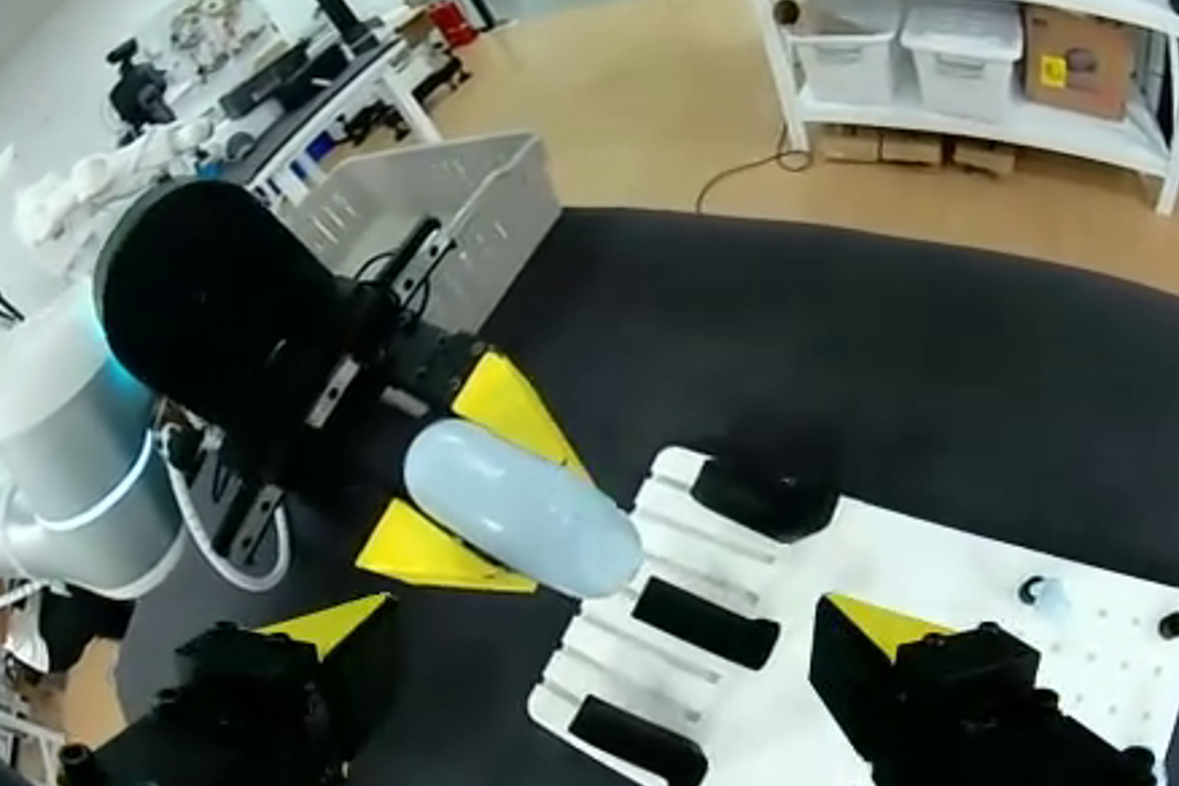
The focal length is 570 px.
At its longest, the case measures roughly 5.4 centimetres.
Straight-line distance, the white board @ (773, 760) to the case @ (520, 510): 17.7 centimetres.
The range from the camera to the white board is 19.7 centimetres.
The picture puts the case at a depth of 10.5 centimetres.
